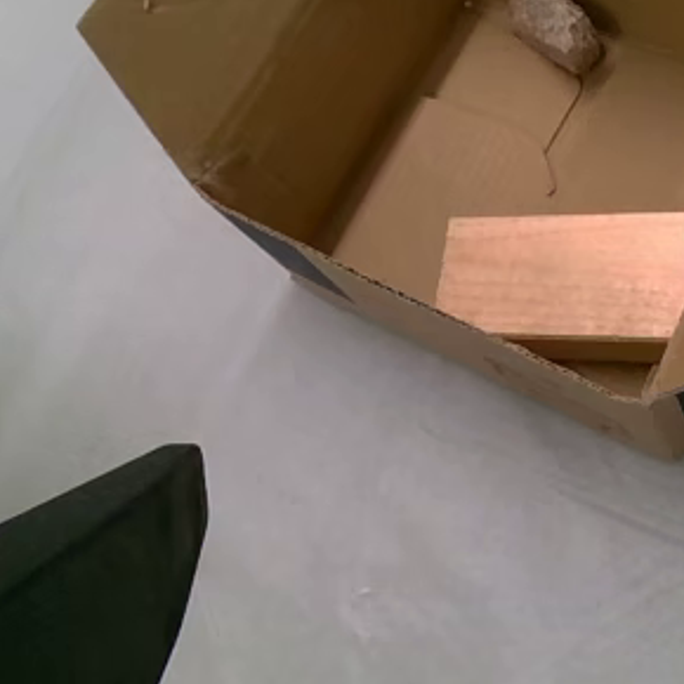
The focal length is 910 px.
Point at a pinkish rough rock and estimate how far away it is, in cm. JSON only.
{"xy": [548, 20], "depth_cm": 48.3}
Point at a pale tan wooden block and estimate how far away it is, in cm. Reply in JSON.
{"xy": [574, 286], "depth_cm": 41.5}
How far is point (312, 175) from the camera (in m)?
0.492
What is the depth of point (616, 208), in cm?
46.6
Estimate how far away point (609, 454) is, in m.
0.426
